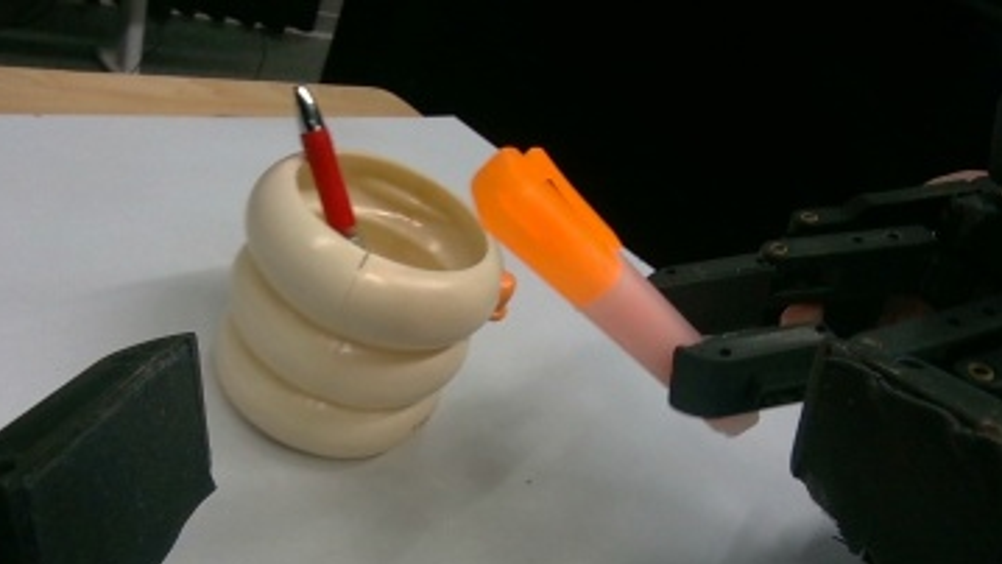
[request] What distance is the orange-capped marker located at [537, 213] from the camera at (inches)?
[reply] approximately 5.3 in
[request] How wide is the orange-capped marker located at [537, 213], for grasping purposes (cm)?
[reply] approximately 2.0 cm
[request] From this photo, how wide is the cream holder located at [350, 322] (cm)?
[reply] approximately 9.4 cm
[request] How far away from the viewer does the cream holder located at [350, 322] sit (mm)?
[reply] approximately 206 mm
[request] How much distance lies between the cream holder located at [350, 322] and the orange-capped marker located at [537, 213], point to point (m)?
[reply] approximately 0.092 m
